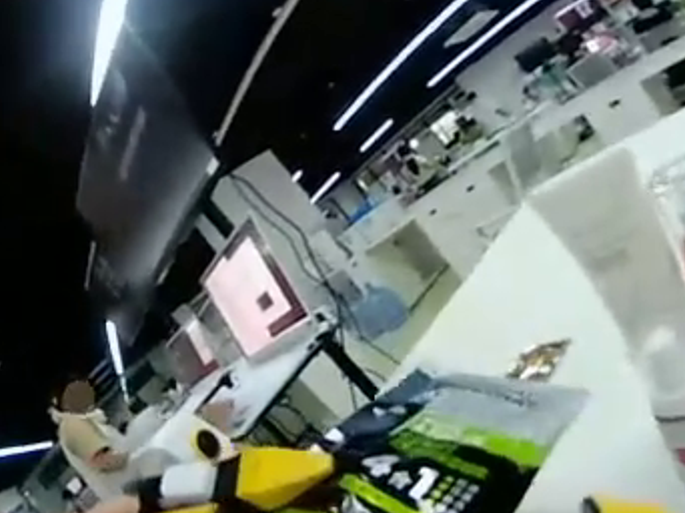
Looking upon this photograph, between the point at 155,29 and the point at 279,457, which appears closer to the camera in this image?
the point at 279,457

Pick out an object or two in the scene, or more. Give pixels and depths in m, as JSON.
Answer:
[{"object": "green-and-black sachet", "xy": [437, 479], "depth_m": 0.144}, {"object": "white tube", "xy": [611, 253], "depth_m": 0.175}]

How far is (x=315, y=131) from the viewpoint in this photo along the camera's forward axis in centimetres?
542.8

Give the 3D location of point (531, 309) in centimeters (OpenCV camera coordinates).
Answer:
(25.1, 6.7, 51.6)

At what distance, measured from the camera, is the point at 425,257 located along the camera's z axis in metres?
3.974

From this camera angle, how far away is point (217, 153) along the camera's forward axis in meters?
0.576

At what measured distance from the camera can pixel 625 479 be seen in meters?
0.194

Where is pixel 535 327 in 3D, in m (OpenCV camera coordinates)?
(0.235, 0.083, 0.470)

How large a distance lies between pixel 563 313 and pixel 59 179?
122.09 inches

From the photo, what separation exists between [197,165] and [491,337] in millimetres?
492

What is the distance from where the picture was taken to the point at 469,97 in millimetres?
4917

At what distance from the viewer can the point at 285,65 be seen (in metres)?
3.840

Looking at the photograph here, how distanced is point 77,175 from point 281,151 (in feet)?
10.111

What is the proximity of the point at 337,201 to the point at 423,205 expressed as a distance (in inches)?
88.83

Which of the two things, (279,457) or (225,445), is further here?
(225,445)

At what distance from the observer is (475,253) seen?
9.322 ft

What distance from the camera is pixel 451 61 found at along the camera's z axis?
4881 mm

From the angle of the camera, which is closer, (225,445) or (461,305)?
(225,445)
